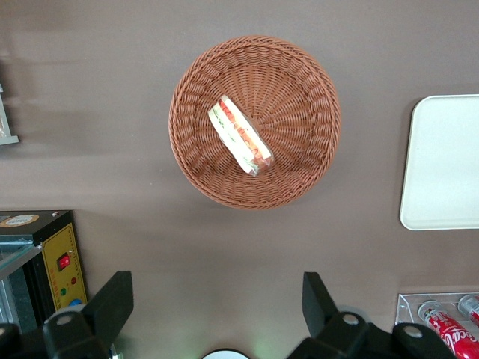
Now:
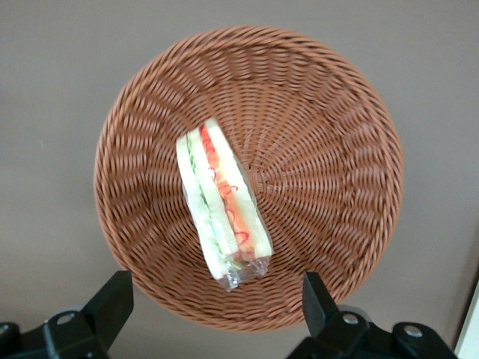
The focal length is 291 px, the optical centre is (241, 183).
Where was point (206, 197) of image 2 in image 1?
[233, 138]
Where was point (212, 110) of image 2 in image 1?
[223, 89]
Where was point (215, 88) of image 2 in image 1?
[221, 76]
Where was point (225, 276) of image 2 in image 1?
[252, 170]
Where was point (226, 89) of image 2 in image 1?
[227, 75]
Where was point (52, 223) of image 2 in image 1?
[150, 178]
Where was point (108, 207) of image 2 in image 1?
[182, 158]
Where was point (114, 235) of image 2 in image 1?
[190, 172]
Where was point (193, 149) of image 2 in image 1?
[218, 115]
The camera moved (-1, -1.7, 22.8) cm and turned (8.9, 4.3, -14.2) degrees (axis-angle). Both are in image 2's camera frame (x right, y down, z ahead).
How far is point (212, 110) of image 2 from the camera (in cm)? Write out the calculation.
Match in image 1: (223, 89)
Lens distortion: small
Corrected for the turn = (223, 89) rotated by (-8.9, -4.3, 14.2) degrees = (220, 132)
Parallax in y = 132 - 110 = 22 px
Pixels from centre = 132 - 183 = -51 px
Depth = (focal length × move down - pixels from centre × move ahead) / parallax = (291 × (-1.7) - (-51) × 22.8) / 22 = (-494.7 - (-1162.8)) / 22 = 668.1 / 22 = 30.4 cm
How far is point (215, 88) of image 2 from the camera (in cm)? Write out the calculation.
Match in image 1: (221, 76)
Lens distortion: small
Corrected for the turn = (221, 76) rotated by (-8.9, -4.3, 14.2) degrees = (221, 120)
Parallax in y = 120 - 88 = 32 px
Pixels from centre = 120 - 183 = -63 px
Depth = (focal length × move down - pixels from centre × move ahead) / parallax = (291 × (-1.7) - (-63) × 22.8) / 32 = (-494.7 - (-1436.4)) / 32 = 941.7 / 32 = 29.4 cm
